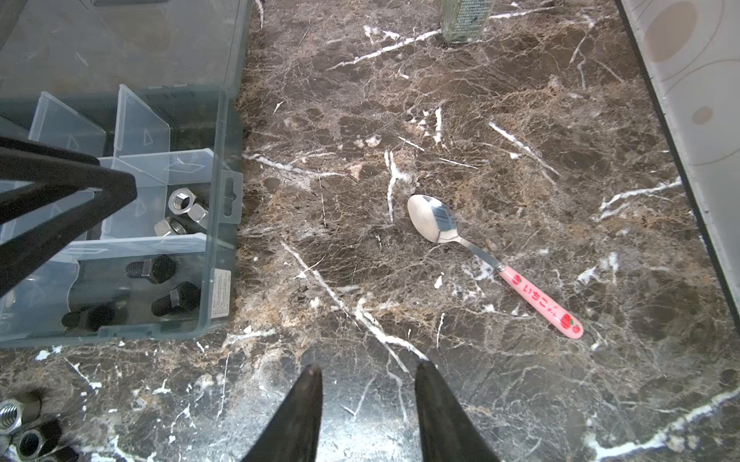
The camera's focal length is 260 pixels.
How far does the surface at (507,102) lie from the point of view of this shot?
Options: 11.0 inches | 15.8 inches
11.0 inches
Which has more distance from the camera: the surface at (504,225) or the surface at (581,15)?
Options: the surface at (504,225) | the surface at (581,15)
the surface at (581,15)
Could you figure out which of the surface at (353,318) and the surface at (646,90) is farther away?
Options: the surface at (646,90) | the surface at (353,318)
the surface at (646,90)
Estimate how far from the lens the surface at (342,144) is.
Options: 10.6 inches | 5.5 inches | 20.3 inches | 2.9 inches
10.6 inches
